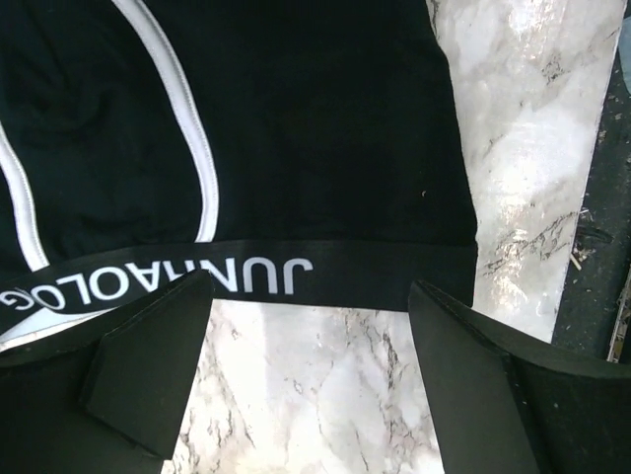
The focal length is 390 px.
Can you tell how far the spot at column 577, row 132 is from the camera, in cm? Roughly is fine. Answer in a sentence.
From the lens, the spot at column 577, row 132 is about 14 cm away.
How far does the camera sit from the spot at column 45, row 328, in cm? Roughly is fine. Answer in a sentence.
The distance between the lens and the spot at column 45, row 328 is 24 cm.
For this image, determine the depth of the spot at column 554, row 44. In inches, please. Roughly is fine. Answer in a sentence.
The distance between the lens and the spot at column 554, row 44 is 5 in.
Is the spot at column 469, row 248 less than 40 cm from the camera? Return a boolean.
True
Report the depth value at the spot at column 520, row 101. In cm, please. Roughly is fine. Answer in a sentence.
The depth of the spot at column 520, row 101 is 14 cm.
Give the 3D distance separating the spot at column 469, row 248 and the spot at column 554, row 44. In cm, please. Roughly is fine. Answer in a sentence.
The distance separating the spot at column 469, row 248 and the spot at column 554, row 44 is roughly 8 cm.
